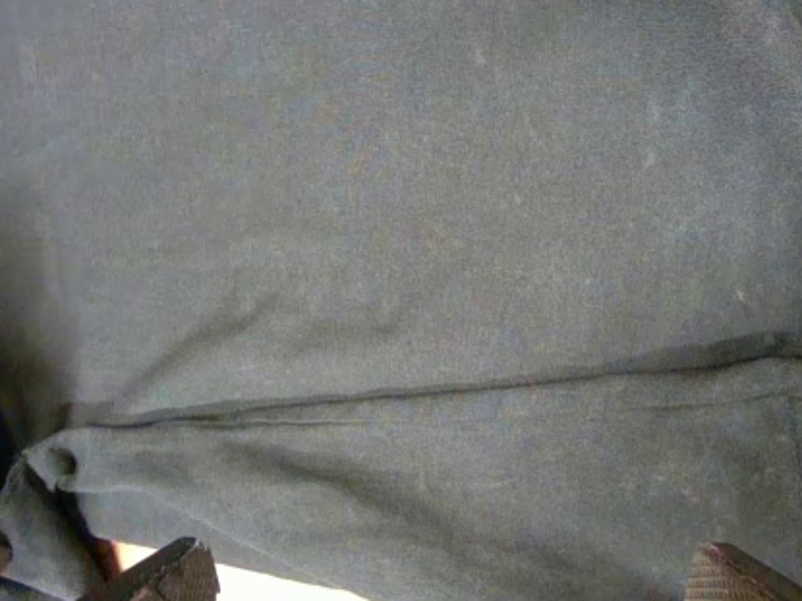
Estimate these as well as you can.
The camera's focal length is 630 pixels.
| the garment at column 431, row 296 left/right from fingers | Left 0.8 cm. |
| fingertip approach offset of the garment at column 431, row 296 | 14.9 cm. |
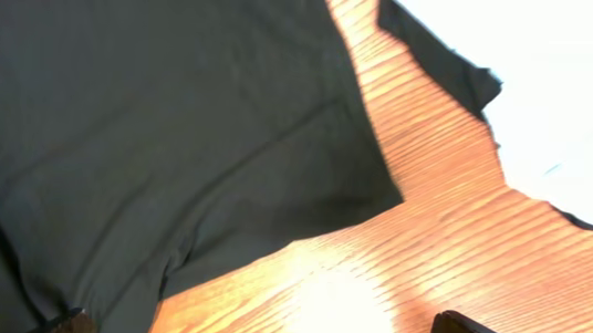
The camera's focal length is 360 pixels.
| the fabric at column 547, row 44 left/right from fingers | Right 23.5 cm. |
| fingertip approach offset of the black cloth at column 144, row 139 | 30.7 cm. |
